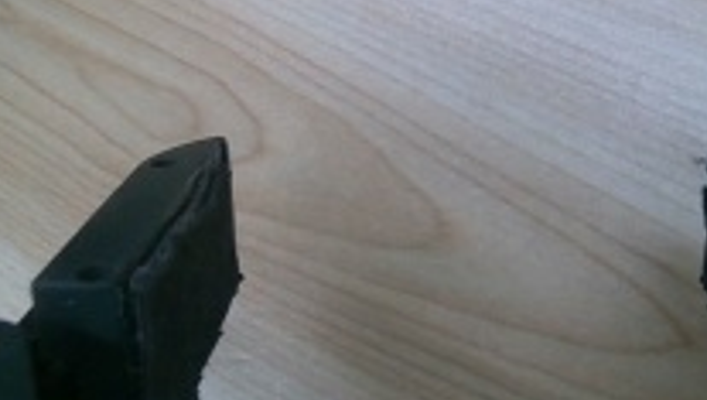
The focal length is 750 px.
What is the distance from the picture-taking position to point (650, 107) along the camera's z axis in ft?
0.39

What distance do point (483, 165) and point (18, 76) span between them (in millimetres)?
96

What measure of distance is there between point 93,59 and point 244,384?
0.235 ft

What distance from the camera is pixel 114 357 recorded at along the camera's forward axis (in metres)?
0.07

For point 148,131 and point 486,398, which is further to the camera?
point 148,131

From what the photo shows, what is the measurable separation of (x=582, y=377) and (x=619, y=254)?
0.02 m

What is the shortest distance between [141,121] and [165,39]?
17mm

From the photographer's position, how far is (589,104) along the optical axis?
12.1cm

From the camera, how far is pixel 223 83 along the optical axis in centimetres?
14.0

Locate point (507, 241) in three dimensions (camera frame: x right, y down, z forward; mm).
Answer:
(25, 6, 118)

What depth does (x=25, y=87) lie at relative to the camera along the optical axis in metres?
0.15

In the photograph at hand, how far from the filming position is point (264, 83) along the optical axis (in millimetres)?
138

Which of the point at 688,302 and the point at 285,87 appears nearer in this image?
the point at 688,302

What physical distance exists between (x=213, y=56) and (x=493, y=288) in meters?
0.07

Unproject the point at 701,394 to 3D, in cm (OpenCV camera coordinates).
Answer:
(5.0, 2.8, 10.5)

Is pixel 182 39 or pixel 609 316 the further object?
pixel 182 39

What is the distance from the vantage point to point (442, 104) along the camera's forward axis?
0.419 ft

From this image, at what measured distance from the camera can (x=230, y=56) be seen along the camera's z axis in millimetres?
141

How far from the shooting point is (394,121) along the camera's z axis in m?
0.13

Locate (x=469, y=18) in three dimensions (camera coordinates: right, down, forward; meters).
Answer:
(0.021, -0.033, 0.131)

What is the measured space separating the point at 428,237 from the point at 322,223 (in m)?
0.02
